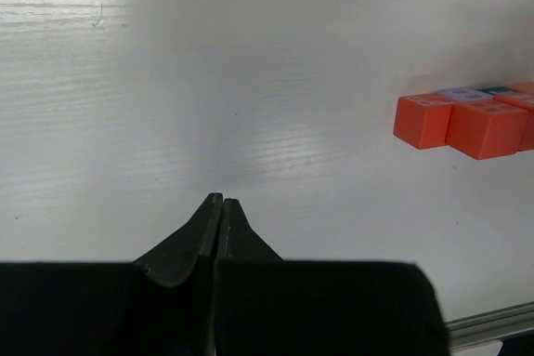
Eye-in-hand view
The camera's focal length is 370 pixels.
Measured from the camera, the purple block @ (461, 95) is 25.7 cm away.
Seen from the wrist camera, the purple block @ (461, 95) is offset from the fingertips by 16.4 cm right.
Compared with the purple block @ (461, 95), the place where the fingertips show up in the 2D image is lower.
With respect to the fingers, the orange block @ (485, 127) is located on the right.
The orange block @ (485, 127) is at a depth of 21.8 cm.
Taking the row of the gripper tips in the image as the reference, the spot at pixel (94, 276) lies below it.
